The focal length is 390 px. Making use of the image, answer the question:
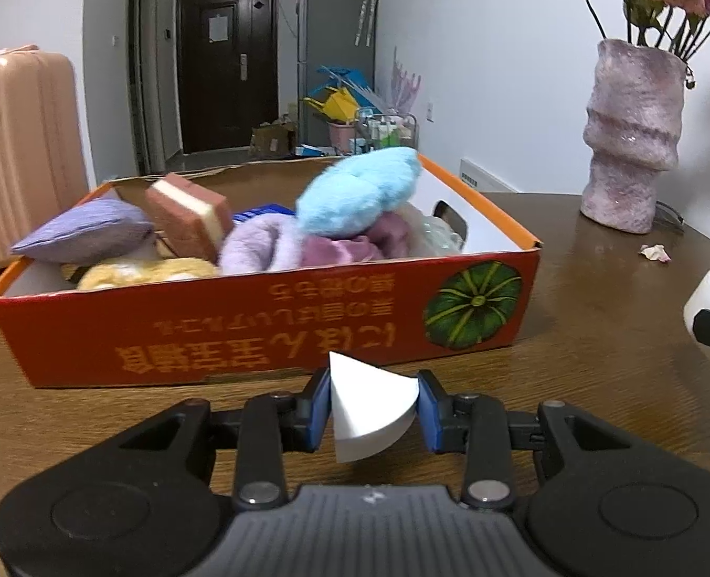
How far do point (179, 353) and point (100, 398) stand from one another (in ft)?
0.22

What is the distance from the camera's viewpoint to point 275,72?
397.5cm

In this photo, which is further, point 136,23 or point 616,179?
point 136,23

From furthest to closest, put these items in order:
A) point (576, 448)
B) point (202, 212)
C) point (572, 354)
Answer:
point (202, 212) → point (572, 354) → point (576, 448)

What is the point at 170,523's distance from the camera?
1.90 inches

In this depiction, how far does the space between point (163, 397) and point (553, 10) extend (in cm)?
109.9

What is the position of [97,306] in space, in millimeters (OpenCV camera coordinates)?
(-130, 10, 168)

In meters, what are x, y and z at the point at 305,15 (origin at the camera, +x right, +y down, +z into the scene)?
(-0.382, -1.932, 2.285)

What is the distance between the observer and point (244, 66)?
385.6cm

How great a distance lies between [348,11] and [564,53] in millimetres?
2213

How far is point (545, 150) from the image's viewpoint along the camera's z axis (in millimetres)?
889

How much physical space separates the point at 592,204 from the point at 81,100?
277.5 centimetres

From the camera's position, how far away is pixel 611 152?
1.261 feet

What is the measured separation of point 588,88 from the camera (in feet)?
2.23

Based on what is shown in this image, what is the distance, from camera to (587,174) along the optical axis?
2.430ft

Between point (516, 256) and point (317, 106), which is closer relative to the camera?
point (516, 256)

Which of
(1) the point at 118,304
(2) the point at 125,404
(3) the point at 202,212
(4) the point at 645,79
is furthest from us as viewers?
(4) the point at 645,79

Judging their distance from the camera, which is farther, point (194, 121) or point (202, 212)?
point (194, 121)

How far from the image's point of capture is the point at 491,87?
110.1cm

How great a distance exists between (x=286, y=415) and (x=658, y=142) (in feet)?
1.61

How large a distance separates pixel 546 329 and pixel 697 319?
0.11 metres

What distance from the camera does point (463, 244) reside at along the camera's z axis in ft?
0.94

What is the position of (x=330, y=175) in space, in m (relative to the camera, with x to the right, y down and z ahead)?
(-0.017, -0.076, 0.260)
